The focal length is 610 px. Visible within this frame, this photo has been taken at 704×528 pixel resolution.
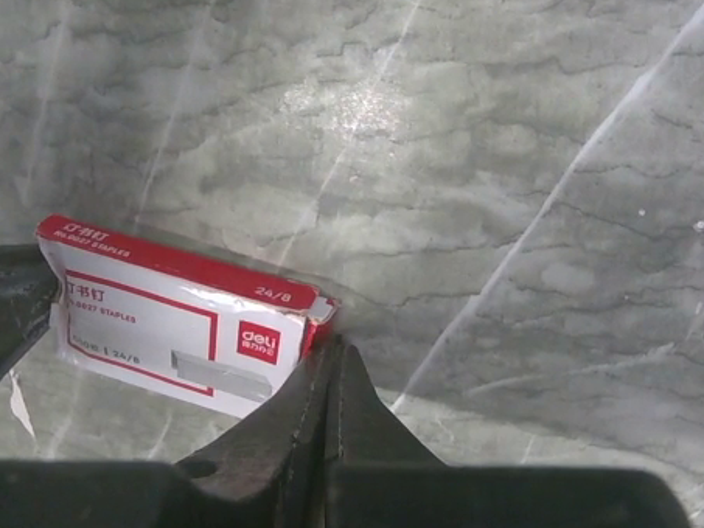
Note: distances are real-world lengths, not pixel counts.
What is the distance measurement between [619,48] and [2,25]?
0.123 metres

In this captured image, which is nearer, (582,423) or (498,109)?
(498,109)

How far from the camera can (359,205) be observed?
128 mm

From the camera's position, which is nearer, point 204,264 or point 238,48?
point 238,48

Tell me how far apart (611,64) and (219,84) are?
0.240 ft

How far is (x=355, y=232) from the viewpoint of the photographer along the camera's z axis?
0.132 meters

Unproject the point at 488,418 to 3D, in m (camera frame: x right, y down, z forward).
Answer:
(0.033, 0.038, 0.147)

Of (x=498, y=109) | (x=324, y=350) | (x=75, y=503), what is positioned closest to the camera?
(x=75, y=503)

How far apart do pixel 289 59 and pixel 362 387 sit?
0.063 meters

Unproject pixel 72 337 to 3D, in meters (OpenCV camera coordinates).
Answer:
(-0.072, 0.019, 0.156)

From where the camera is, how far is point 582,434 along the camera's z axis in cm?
14.2

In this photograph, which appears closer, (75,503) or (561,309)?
(75,503)

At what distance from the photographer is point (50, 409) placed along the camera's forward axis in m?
0.196

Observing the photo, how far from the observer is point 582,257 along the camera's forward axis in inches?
4.73

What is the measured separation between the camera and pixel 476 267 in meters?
0.128

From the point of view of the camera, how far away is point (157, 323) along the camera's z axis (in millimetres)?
146

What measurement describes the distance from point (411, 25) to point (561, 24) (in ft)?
0.083

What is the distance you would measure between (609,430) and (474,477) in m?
0.122

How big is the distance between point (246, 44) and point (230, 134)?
0.019 meters

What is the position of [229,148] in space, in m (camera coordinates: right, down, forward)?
(-0.026, -0.024, 0.130)

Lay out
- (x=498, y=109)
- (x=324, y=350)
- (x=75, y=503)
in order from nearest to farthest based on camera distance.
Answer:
(x=75, y=503)
(x=498, y=109)
(x=324, y=350)

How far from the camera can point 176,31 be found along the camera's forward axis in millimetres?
120

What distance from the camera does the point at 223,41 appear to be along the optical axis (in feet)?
0.390
